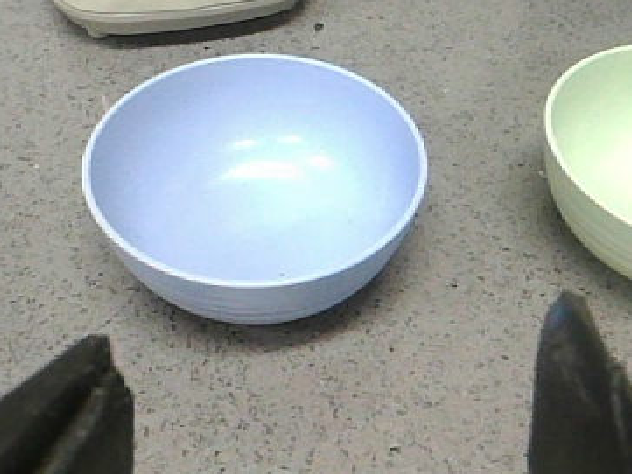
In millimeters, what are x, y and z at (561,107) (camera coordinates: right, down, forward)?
(108, -57, 373)

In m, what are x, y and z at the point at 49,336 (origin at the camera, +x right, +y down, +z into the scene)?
(-0.105, 0.039, 0.346)

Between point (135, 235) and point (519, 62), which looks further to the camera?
point (519, 62)

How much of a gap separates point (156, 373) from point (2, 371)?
58mm

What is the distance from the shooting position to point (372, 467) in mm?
308

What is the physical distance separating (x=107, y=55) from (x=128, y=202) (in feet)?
0.49

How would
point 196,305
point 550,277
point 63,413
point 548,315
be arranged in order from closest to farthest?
point 63,413, point 548,315, point 196,305, point 550,277

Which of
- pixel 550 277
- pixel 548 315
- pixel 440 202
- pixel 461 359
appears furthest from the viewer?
pixel 440 202

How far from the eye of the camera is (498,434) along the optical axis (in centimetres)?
31.7

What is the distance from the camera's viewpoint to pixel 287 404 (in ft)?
1.07

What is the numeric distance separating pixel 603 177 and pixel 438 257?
90mm

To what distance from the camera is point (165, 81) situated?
1.217ft

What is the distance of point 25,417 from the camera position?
0.292ft

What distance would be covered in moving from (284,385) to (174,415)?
0.04m

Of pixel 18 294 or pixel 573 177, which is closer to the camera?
pixel 573 177

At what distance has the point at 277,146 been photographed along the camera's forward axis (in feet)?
1.30

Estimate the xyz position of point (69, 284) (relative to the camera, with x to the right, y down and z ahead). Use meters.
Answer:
(-0.103, 0.020, 0.365)

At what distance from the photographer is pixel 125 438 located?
0.11 m

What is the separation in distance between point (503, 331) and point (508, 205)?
7.3 centimetres

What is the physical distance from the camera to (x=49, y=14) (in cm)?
49.8

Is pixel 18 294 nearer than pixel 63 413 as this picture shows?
No

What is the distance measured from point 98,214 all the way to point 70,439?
0.748 feet

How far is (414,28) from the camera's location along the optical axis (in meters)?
0.49
